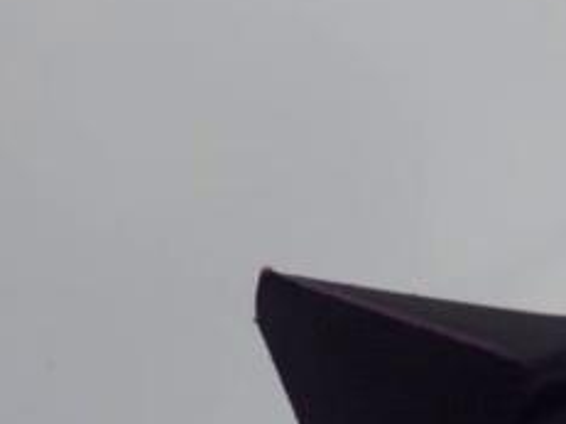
The distance from the camera to the spot at pixel <121, 187> comes out to 28 cm.
The distance between the lens and the spot at pixel <469, 253> is 33 cm.
The spot at pixel <412, 236> lies at roughly 32 cm from the camera.
